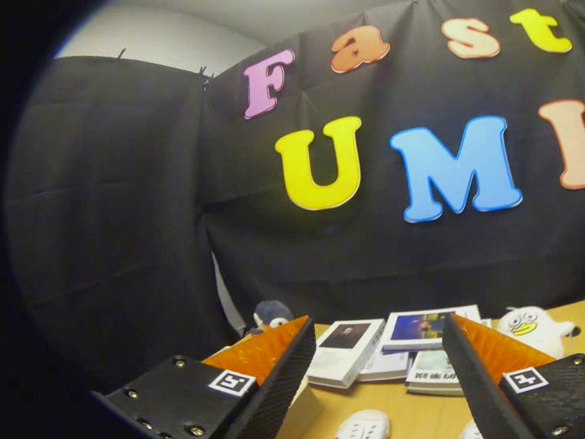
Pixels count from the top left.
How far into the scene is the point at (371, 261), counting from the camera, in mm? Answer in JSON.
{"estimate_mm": 809}
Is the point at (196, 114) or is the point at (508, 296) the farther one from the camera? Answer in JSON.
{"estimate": "point at (196, 114)"}
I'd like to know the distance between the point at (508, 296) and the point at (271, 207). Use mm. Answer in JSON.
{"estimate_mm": 935}
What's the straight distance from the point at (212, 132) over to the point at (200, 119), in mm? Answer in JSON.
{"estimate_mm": 189}
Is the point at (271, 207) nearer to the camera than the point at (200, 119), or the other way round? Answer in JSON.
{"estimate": "point at (271, 207)"}
